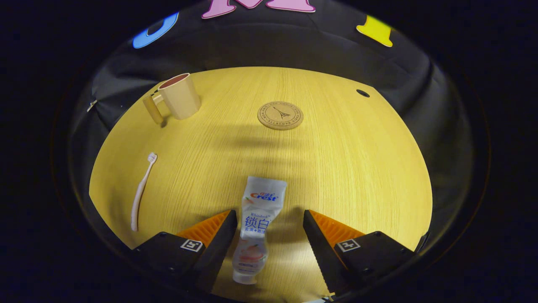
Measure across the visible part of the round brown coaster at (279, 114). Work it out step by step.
Real span: about 8.6 cm
Edges: (257, 115), (303, 115)
Apparent span = 303 - 257 = 46 px
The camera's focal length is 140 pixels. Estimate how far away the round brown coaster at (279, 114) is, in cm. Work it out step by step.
Distance = focal length * real span / apparent span = 140 * 8.6 / 46 = 26.2 cm
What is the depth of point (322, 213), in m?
0.149
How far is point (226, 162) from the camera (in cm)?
18.6
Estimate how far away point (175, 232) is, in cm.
12.5
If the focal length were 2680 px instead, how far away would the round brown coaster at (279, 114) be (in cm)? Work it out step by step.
Distance = focal length * real span / apparent span = 2680 * 8.6 / 46 = 501.0 cm
